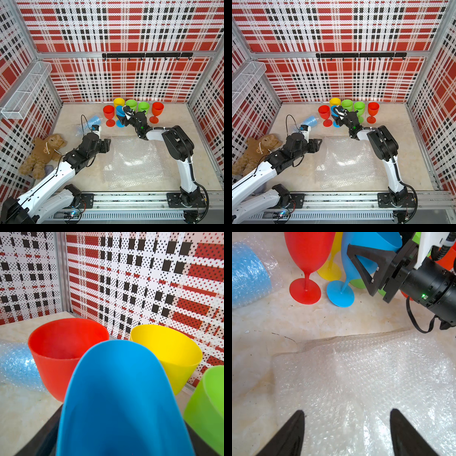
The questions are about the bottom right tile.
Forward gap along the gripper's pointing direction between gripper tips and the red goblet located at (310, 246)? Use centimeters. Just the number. 18.1
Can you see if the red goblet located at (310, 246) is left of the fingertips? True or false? True
